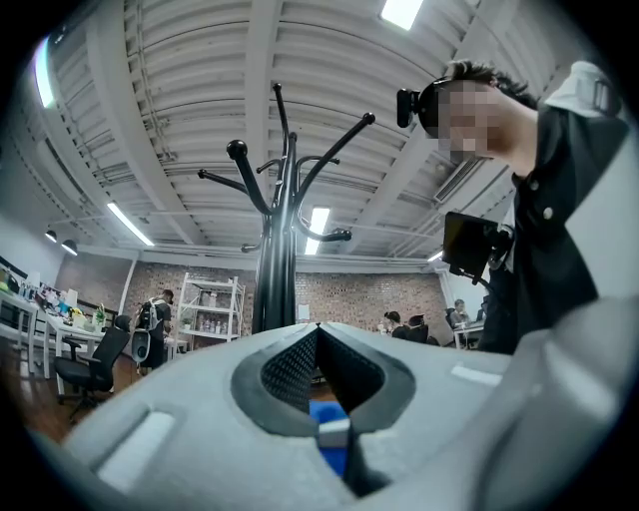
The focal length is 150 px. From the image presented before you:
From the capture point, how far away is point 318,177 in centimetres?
198.1

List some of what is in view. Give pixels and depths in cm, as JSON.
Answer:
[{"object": "pole", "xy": [276, 268], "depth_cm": 19.9}]

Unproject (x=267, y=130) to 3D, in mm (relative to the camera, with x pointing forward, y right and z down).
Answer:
(1306, -579, -1297)

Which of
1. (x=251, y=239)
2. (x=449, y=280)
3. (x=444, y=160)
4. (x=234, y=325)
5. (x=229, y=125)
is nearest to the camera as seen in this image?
(x=229, y=125)

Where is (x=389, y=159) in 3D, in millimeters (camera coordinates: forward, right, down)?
(1730, 919, -1231)

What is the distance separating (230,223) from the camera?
269.1 cm

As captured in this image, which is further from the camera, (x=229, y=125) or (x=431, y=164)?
(x=431, y=164)

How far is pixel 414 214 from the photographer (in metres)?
2.71

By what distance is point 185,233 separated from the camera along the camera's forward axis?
225.9 cm

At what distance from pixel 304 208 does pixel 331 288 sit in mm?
1938

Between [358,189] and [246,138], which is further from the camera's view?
[358,189]

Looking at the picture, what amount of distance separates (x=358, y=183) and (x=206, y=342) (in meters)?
4.01

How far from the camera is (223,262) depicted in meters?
3.09

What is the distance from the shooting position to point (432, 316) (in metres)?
3.58

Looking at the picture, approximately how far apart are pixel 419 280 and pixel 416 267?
418 mm

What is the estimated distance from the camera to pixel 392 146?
1.55m

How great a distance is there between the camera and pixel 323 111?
3.978 ft

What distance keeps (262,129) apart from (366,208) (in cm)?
194.3
